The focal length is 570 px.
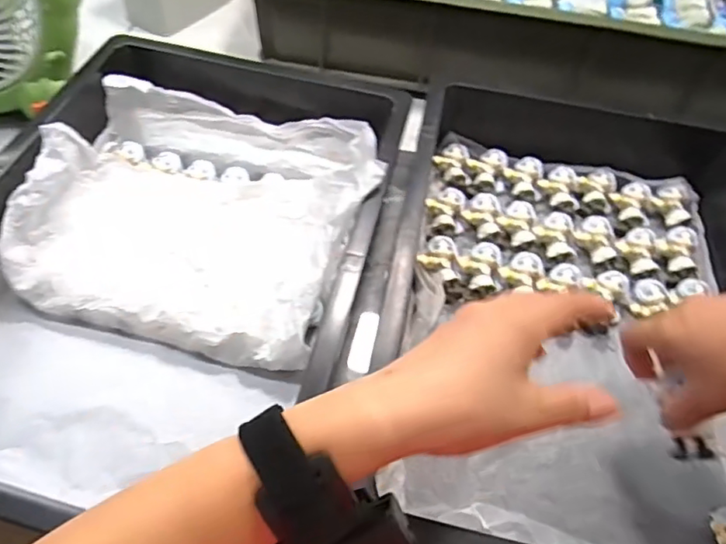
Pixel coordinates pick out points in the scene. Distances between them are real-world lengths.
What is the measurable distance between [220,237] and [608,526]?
0.364m

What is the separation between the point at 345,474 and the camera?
223 mm

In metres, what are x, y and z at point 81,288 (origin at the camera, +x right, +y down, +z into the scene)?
(-0.219, 0.013, 0.420)

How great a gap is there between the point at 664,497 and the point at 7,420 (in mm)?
463

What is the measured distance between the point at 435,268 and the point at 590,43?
320 millimetres

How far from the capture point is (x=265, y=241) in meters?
0.476

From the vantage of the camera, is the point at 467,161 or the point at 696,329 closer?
the point at 696,329

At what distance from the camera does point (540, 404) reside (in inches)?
10.13

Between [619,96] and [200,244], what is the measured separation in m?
0.493

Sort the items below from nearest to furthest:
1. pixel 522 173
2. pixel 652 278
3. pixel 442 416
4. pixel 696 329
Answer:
1. pixel 442 416
2. pixel 696 329
3. pixel 652 278
4. pixel 522 173

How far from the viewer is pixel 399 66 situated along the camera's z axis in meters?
0.666

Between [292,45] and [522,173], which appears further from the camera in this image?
[292,45]

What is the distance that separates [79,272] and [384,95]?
30.7 cm

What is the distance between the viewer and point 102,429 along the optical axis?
379 mm

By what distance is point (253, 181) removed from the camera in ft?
1.725

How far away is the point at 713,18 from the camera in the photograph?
26.69 inches

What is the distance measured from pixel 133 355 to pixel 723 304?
0.392 meters

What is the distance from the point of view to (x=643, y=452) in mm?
430

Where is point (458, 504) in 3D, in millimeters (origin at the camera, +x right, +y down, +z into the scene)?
(64, 162, 392)

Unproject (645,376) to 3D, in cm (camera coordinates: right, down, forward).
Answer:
(19.7, 7.5, 41.3)

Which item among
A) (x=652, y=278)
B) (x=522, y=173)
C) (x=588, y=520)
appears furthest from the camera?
(x=522, y=173)

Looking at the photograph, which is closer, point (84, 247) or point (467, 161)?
point (84, 247)

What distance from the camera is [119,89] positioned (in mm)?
525
